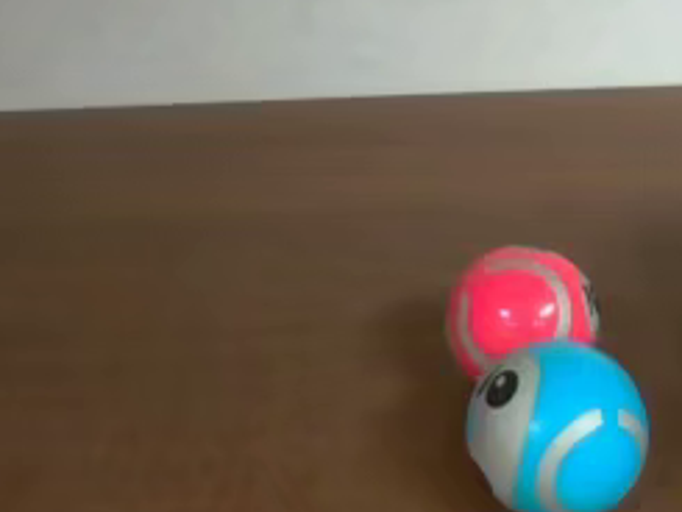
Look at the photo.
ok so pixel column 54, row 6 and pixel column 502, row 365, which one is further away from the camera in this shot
pixel column 54, row 6

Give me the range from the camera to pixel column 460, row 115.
0.588 m

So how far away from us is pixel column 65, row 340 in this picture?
0.418 m

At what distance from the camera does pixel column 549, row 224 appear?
0.464 m

